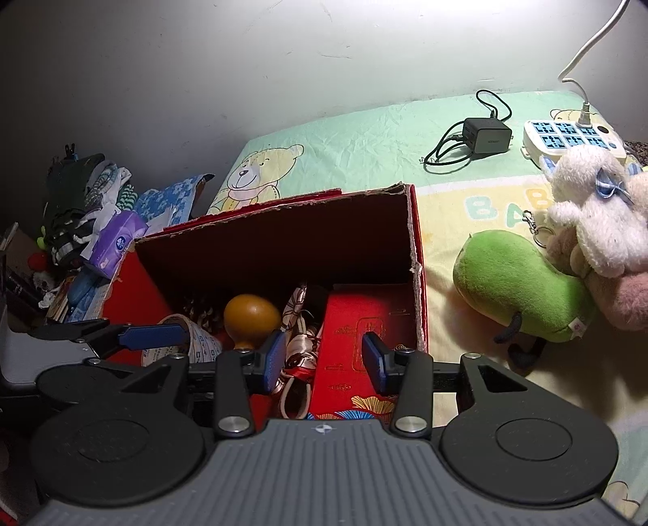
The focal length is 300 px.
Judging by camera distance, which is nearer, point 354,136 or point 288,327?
point 288,327

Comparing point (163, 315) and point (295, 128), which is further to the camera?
point (295, 128)

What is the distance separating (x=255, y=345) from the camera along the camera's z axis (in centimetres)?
27.2

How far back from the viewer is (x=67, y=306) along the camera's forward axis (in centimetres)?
52.8

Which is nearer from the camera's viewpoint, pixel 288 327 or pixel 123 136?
pixel 288 327

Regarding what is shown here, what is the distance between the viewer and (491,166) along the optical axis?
35.2 centimetres

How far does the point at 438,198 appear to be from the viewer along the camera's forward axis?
34.9 centimetres

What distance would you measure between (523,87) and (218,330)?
0.68 meters

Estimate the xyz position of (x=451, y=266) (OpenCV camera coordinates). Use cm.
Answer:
(12.7, 0.3, 28.6)

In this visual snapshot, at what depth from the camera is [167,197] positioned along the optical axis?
63.7 cm

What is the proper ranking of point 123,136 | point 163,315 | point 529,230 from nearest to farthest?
point 529,230 → point 163,315 → point 123,136

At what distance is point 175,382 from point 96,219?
0.67m

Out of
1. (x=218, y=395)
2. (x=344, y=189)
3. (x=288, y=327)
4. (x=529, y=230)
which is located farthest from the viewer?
(x=344, y=189)

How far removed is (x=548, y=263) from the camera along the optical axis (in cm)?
19.5

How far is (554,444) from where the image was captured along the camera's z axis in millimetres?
40

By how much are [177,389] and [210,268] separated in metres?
0.24

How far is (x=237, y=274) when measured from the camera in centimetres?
29.7

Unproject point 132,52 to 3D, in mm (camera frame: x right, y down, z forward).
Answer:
(-425, -464, 442)

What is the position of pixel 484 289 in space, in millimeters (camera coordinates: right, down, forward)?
(119, 20, 203)

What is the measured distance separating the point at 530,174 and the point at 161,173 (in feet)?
2.81

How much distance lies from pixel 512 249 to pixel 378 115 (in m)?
0.42

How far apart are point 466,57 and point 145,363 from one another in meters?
0.68

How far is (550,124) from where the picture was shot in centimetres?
31.8
